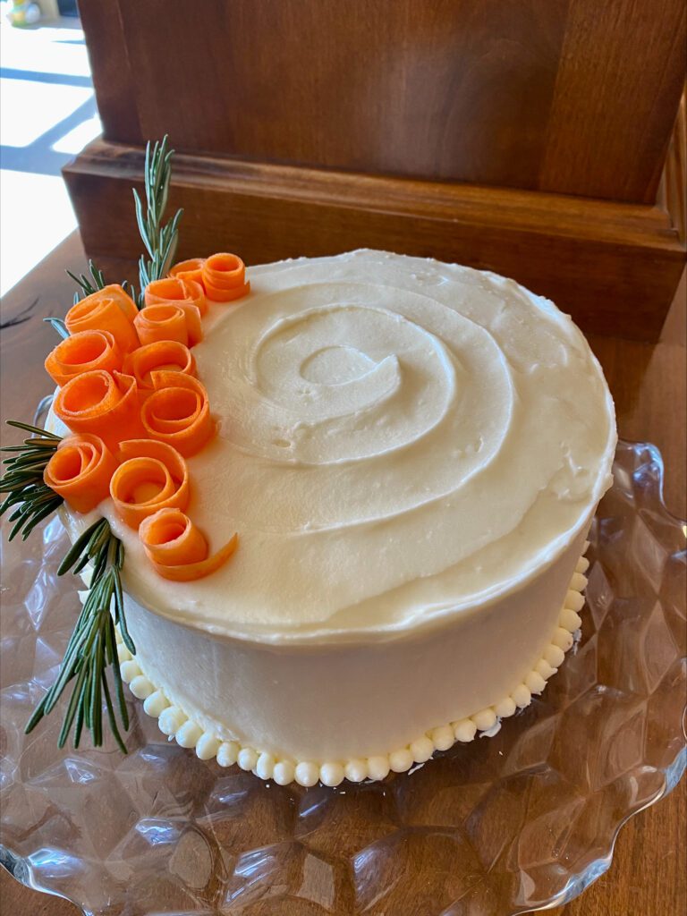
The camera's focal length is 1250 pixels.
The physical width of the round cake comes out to twenty-one centimetres.
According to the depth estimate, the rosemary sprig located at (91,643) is forty-two centimetres from the camera.
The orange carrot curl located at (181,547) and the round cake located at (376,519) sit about seven centimetres from each other.
